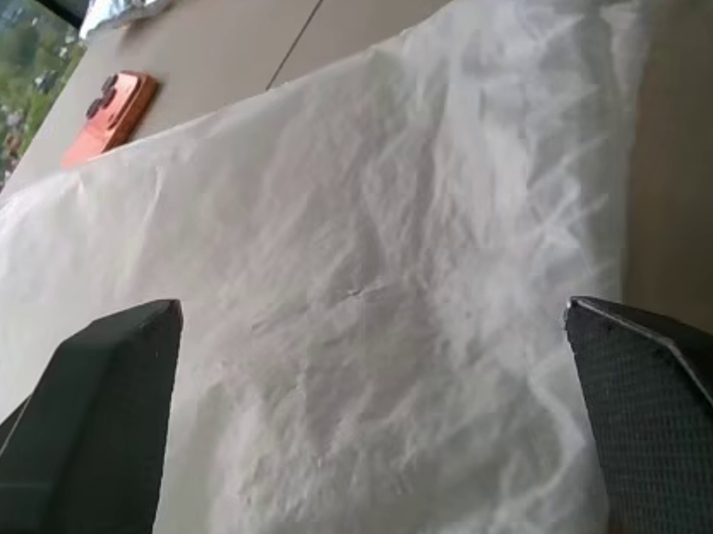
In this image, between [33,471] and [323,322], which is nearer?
[33,471]

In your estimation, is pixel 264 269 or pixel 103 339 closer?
pixel 103 339

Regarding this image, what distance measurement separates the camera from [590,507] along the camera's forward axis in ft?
0.31

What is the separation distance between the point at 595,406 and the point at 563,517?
0.02 m

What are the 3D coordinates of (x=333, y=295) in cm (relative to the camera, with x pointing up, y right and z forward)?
(-0.6, -0.5, 15.2)

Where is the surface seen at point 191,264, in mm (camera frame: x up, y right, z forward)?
(1, -48, 192)

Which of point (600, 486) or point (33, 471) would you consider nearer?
point (33, 471)

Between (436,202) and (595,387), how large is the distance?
0.06m

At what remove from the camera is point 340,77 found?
184mm

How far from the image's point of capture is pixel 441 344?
0.13m

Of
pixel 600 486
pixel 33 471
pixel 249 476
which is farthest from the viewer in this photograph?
pixel 249 476

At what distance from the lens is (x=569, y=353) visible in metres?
0.11

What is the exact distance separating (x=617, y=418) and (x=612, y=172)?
50 mm

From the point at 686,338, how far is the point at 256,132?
142 mm

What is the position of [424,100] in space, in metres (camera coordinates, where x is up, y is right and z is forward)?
(0.040, 0.016, 0.164)

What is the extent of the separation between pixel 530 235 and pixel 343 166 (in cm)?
6.2

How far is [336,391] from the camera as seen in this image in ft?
0.44

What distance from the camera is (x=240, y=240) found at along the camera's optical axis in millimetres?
183

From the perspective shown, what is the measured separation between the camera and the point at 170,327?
9.6 centimetres

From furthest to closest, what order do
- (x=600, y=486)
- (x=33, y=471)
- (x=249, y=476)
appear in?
(x=249, y=476) → (x=600, y=486) → (x=33, y=471)

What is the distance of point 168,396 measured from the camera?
9.3 centimetres

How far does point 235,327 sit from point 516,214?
0.07 meters

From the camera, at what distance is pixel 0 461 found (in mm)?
60
